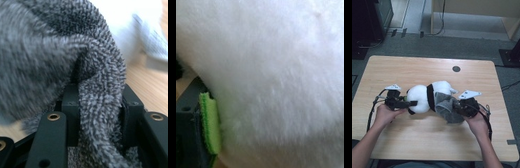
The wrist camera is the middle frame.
The green tag at (211, 123) has a depth from the camera of 7.6 centimeters.
From the viewpoint of this photo, the surface at (308, 96) is 7.0 centimeters away.
Seen from the camera, the surface at (260, 12) lies at a depth of 8.2 centimeters.
The surface at (282, 119) has a depth from the camera of 7.1 centimeters.
In the real scene, the green tag at (211, 123) and the surface at (260, 12) are separated by 4.3 centimeters, point to point.
The surface at (282, 119) and the surface at (308, 96) are 1.1 centimeters apart.
